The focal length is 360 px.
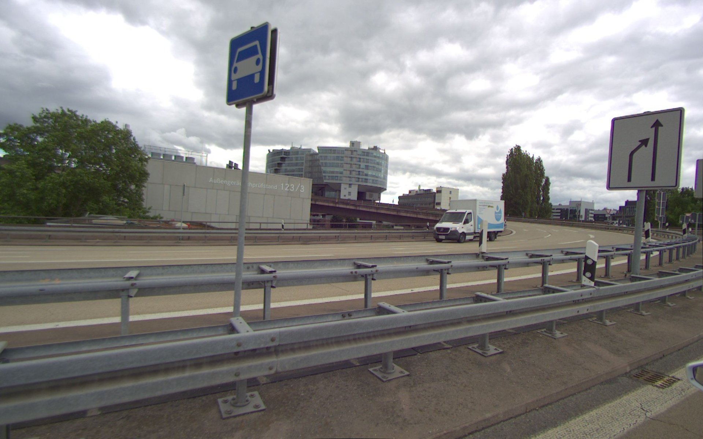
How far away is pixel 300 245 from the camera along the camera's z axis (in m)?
17.3

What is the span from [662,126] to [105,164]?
56.0 m

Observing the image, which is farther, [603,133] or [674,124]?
[603,133]

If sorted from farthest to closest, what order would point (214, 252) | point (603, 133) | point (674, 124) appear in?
point (214, 252), point (603, 133), point (674, 124)

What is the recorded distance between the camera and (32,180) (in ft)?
127

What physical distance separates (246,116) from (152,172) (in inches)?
2697

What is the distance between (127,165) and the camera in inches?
1789

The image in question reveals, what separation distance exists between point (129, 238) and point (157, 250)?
21.9ft

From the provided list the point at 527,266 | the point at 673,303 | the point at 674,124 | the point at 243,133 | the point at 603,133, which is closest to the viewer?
the point at 243,133

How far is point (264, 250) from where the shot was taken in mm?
13941

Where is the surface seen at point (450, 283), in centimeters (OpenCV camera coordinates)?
(186, 114, 697)

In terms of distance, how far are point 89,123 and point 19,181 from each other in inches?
387

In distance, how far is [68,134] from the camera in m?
42.5

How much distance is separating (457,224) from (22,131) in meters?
49.1

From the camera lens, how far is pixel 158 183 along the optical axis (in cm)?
6281

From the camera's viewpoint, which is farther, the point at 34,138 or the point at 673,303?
the point at 34,138

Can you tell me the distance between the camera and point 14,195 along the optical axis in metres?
37.1

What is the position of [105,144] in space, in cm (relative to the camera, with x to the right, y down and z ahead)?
(-2947, -889, 4270)

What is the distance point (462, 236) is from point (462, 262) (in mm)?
19571

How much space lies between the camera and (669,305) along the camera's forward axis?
255 inches

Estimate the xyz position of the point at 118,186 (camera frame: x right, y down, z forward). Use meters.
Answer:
(-31.55, -4.66, 48.14)

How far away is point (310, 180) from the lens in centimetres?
7529

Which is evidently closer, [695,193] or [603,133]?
[603,133]
